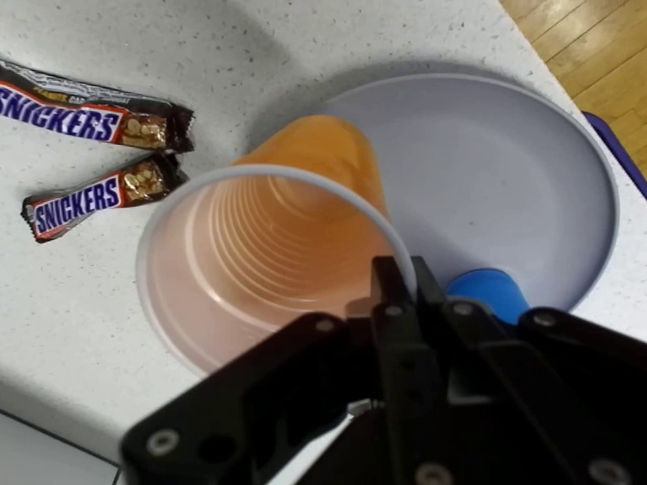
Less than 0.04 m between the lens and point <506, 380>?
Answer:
no
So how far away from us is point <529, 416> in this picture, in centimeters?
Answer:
8.3 cm
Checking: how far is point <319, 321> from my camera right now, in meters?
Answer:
0.122 m
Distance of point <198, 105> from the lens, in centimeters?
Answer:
31.1 cm
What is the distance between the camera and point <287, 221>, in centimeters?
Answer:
23.0 cm
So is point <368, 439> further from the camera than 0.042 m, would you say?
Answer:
yes
